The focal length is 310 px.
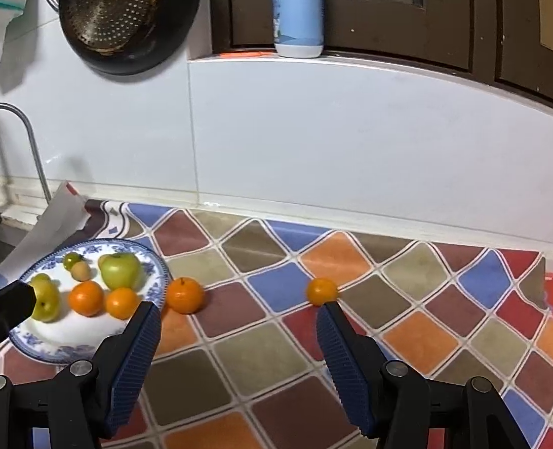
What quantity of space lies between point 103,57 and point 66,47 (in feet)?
0.387

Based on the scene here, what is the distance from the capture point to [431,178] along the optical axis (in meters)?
0.359

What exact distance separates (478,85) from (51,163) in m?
0.707

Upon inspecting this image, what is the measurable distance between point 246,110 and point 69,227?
33.6cm

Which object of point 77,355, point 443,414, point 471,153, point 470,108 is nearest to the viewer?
point 443,414

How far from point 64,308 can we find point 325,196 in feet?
1.170

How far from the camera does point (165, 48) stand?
1.055 feet

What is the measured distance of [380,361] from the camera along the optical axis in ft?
0.270

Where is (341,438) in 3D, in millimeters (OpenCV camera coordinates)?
(59, 173, 208)

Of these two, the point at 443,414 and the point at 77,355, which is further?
the point at 77,355

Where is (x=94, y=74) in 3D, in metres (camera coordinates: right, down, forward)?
(-0.264, -0.226, 0.367)

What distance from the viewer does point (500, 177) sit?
1.093 ft

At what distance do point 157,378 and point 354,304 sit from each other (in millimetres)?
226

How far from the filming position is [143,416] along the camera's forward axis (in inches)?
8.28

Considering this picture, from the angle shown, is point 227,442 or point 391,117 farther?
point 391,117

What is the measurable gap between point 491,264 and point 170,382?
414 millimetres

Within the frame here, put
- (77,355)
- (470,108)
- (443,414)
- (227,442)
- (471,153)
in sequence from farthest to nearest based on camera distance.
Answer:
(471,153)
(470,108)
(77,355)
(227,442)
(443,414)

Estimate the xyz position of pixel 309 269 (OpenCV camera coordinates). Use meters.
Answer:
(0.043, 0.057, 0.396)

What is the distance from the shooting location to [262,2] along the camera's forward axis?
34.5 centimetres

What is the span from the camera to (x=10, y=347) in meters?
0.234

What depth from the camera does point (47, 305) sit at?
0.868ft

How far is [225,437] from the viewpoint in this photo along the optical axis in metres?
0.205

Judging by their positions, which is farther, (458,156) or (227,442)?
(458,156)
